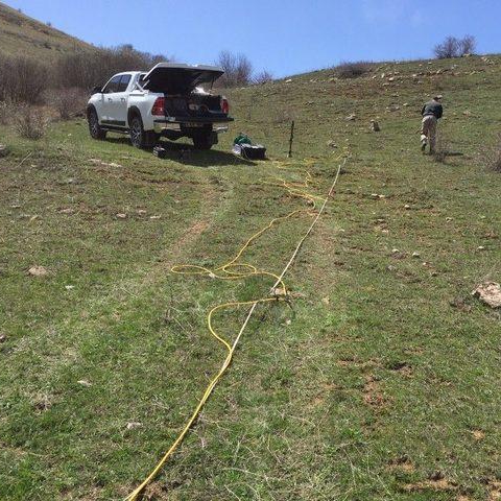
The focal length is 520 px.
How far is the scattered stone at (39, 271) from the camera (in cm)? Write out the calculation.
Edge pixels: (27, 271), (48, 271)
Real span ≈ 19.1 cm
Span in the image = 48 − 27 = 21 px
Distance = focal length × real span / span in the image = 520 × 19.1 / 21 = 473.0 cm
